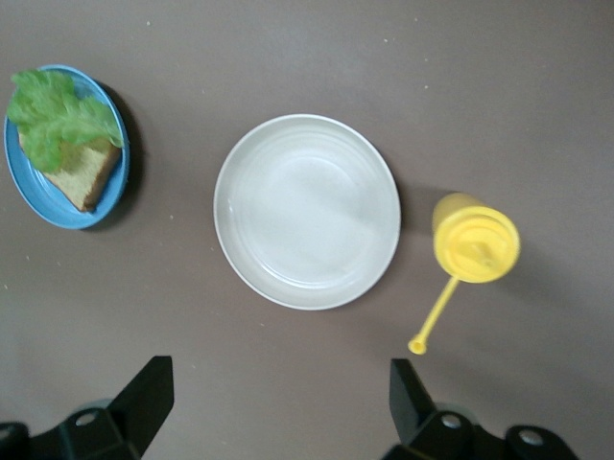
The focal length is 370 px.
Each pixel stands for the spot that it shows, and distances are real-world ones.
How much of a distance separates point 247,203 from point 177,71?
17.3 centimetres

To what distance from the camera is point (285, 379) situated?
44.3 centimetres

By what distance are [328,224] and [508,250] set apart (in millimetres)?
205

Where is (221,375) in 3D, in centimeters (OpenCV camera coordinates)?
(-11.3, 18.3, 47.2)

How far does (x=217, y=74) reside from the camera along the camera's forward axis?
0.406 meters

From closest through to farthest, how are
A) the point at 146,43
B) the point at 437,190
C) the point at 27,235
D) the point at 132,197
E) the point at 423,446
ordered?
the point at 423,446
the point at 437,190
the point at 146,43
the point at 132,197
the point at 27,235

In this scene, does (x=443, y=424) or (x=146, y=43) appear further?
(x=146, y=43)

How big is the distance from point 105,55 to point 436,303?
479 millimetres

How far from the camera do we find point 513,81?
12.64 inches

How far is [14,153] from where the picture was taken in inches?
19.30

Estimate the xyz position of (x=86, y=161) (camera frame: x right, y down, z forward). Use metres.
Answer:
(-0.274, -0.087, 0.454)

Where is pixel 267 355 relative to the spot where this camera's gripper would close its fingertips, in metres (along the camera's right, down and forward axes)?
(-0.040, 0.089, 0.282)

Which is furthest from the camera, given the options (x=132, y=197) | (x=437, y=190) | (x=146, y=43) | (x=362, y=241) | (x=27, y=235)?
(x=27, y=235)

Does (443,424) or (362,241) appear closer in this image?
(443,424)

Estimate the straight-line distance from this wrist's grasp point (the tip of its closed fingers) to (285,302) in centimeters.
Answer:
23.6

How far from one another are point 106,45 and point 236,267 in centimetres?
31.5

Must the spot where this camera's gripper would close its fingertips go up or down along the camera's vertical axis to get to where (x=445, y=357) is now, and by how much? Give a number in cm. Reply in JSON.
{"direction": "down", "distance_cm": 7.0}

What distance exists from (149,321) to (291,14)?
1.347 feet

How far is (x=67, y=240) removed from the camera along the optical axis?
0.516 metres

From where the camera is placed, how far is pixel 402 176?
0.363 meters

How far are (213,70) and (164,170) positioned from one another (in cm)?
13.1

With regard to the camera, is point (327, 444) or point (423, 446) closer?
point (423, 446)

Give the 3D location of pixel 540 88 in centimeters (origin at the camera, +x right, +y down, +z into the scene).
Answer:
(19.9, -12.3, 31.6)

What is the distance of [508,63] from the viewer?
320 millimetres

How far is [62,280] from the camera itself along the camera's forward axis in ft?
1.744

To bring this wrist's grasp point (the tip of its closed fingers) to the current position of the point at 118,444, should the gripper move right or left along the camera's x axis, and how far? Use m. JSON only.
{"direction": "left", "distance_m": 0.037}

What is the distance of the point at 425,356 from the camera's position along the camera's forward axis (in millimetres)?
386
